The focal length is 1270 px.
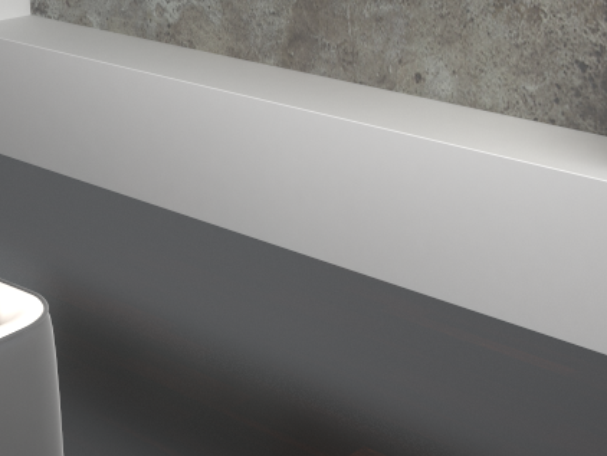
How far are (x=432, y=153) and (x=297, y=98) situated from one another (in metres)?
0.48

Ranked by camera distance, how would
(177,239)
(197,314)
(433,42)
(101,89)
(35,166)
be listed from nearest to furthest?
(197,314)
(433,42)
(177,239)
(101,89)
(35,166)

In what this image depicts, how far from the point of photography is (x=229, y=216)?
3447 millimetres

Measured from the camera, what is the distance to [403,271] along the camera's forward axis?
3.08m

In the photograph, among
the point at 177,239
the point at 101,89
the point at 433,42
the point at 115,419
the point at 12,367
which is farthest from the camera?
the point at 101,89

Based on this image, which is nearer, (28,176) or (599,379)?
(599,379)

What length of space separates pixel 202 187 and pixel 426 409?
3.83 feet

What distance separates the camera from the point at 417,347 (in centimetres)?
280

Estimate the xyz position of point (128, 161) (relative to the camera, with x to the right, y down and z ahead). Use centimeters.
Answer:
(-50, -19, 368)

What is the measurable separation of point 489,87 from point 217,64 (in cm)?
88

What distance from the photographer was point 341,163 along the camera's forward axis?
10.2 feet

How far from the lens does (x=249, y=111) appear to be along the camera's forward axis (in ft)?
10.8

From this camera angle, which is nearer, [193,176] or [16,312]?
[16,312]

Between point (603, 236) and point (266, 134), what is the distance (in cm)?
97

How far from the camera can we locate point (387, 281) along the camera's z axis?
3.12 metres

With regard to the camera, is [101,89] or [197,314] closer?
[197,314]

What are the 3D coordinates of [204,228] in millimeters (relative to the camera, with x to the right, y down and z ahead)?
(-266, -3, 3476)

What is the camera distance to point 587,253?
2712 mm

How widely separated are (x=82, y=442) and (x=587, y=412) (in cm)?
97

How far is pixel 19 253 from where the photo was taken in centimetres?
332

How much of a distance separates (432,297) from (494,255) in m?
0.23

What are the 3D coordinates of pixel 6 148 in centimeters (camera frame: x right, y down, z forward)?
(-95, -25, 407)

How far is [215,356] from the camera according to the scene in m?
2.78
